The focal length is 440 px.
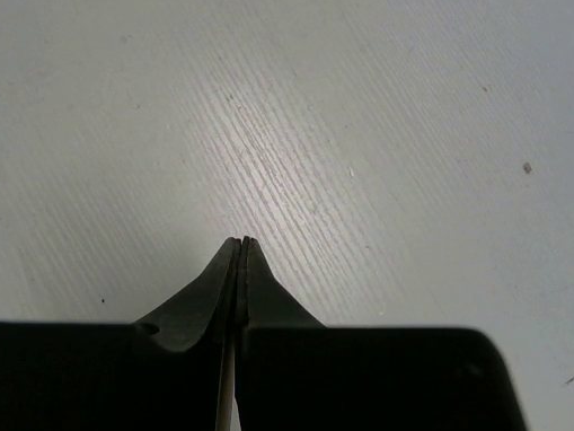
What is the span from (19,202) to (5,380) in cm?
23.9

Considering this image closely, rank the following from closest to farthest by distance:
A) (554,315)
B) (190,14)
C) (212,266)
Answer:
(212,266), (190,14), (554,315)

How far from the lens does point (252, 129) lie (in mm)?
255

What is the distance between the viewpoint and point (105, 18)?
246 mm

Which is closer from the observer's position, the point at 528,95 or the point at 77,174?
the point at 77,174

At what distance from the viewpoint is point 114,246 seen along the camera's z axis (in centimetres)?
23.8

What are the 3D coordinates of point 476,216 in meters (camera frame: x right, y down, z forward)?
(0.113, 0.000, 0.272)

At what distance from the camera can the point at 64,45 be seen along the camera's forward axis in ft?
0.793

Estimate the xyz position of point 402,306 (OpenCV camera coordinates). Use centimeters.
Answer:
(6.6, 5.2, 26.0)

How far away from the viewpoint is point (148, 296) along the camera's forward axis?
0.239 metres

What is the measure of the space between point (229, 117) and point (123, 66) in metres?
0.068

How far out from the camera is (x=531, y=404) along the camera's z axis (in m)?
0.268

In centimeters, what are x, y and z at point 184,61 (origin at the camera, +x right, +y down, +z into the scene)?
(-6.0, -9.0, 25.2)

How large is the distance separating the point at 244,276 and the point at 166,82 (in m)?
0.179

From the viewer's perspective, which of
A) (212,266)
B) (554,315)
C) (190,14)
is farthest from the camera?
(554,315)

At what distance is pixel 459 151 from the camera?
273 millimetres

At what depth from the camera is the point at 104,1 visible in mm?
247

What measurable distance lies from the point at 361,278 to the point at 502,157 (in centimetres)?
11.7

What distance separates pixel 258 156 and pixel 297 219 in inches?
1.67

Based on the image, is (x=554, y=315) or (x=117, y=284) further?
(x=554, y=315)

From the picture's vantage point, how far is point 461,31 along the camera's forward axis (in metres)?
0.280

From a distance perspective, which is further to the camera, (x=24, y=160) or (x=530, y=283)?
(x=530, y=283)

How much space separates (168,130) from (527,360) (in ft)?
0.817
